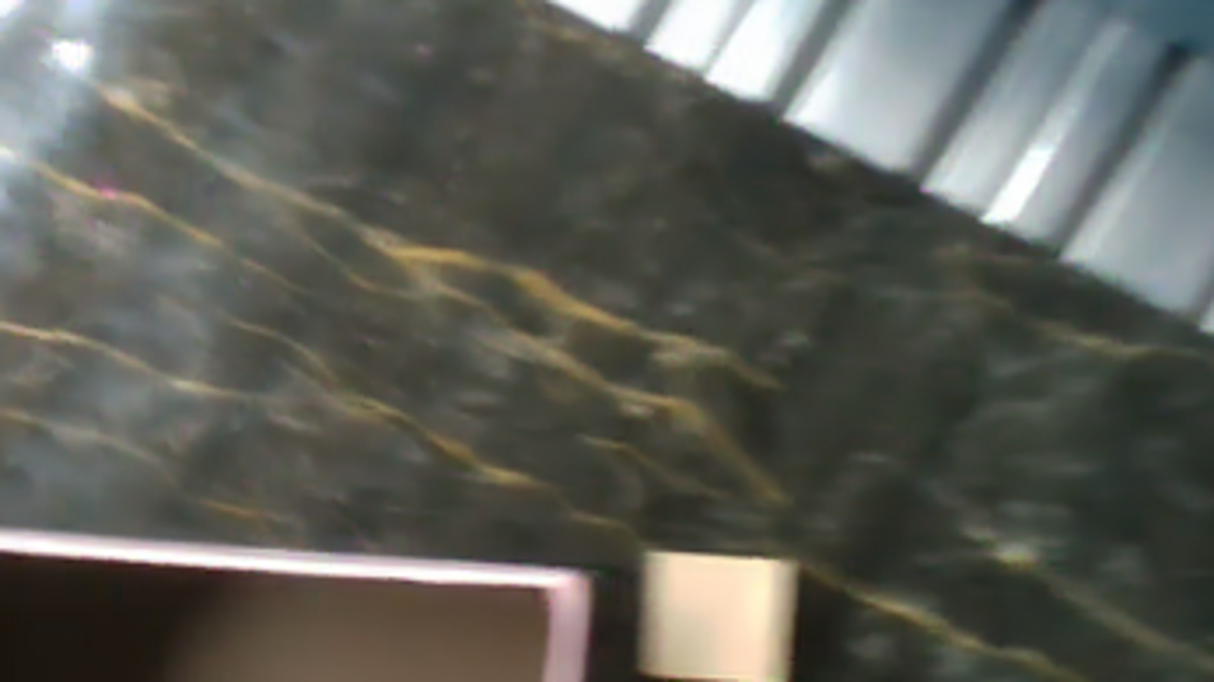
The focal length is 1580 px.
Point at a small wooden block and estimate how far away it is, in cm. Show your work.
Position in the image: (715, 599)
Endpoints: (641, 613), (792, 624)
Size in pixels = sqrt((792 - 641)^2 + (624 - 613)^2) = 151 px
Real size: about 3.6 cm
Depth = focal length * real size / size in pixels = 1580 * 3.6 / 151 = 37.7 cm
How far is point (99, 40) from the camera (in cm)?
40.3
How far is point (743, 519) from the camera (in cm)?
40.3
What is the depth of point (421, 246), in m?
0.403
